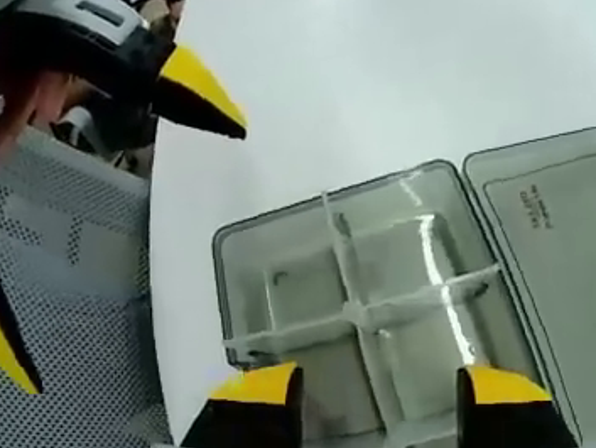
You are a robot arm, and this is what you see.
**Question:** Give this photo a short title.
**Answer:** Open divided box on a table

**Question:** Of point (514, 90) and point (113, 261), is the latter farther from the camera?
**Answer:** yes

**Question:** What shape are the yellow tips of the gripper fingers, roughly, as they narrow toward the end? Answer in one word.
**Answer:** Tapered

**Question:** Tell me the distance from the viewpoint to the white table at (473, 2). (in inches) Round it.
**Answer:** The depth is 10 inches.

**Question:** I need to know if point (146, 393) is closer than 5 inches to the camera.
**Answer:** no

**Question:** From where this photo was taken, how far away is point (208, 0) (inches)? Round it.
**Answer:** Roughly 15 inches from the viewpoint.

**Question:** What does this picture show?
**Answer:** A clear plastic box with four empty compartments and its lid open lies on a white table, with black and yellow gripper fingers at the edges of the view.

